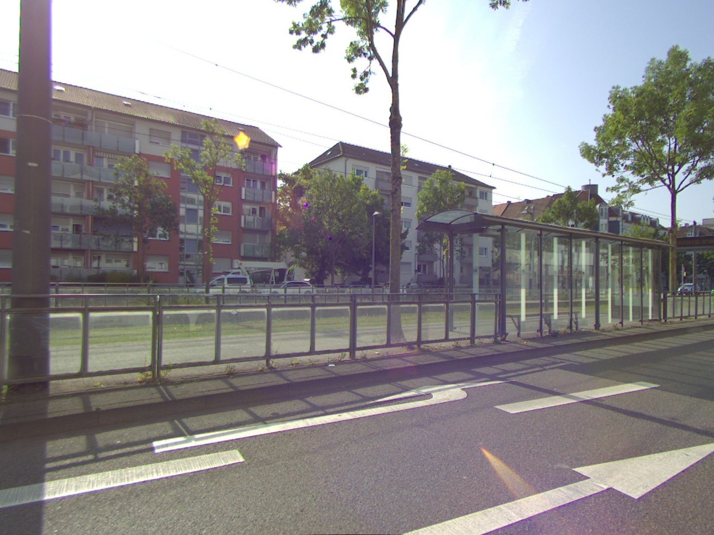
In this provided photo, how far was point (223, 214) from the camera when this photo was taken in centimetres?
4137

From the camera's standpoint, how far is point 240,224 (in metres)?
42.5

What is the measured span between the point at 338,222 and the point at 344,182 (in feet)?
10.6

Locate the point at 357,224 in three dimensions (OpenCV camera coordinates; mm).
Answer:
(-1, -3137, 33309)

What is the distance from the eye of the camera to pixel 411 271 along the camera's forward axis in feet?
184

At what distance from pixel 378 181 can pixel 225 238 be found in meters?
19.6

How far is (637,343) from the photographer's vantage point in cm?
955

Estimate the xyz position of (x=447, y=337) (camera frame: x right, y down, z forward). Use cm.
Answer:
(171, 127, 832)

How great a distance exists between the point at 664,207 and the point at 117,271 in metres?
34.6

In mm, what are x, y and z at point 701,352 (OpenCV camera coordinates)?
(6959, 1651, 8889)

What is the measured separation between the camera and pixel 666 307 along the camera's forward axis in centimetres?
1426

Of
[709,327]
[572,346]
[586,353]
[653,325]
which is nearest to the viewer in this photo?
[586,353]

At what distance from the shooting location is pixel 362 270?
158 ft

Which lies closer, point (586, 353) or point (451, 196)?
point (586, 353)

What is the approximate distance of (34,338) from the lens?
4494 mm

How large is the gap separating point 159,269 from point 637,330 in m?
36.1

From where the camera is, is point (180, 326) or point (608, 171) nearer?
point (180, 326)

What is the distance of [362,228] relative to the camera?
34288 mm

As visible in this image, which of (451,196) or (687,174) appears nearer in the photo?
(687,174)

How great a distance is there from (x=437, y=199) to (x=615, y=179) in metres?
9.51

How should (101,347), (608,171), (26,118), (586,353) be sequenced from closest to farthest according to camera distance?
(26,118)
(101,347)
(586,353)
(608,171)

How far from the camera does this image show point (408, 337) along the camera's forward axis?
752 cm

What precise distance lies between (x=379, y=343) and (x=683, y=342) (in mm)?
7455
